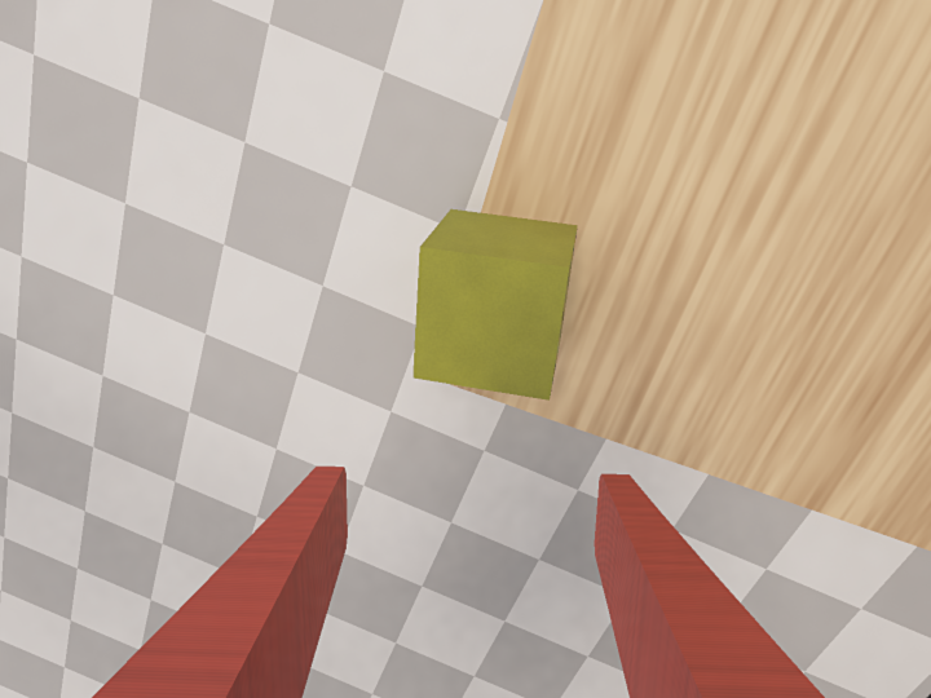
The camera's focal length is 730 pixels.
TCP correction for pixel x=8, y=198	Left: 19 cm and up: 4 cm
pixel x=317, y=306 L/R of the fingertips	Left
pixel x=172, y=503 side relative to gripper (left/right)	Left
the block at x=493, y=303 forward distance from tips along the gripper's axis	11 cm
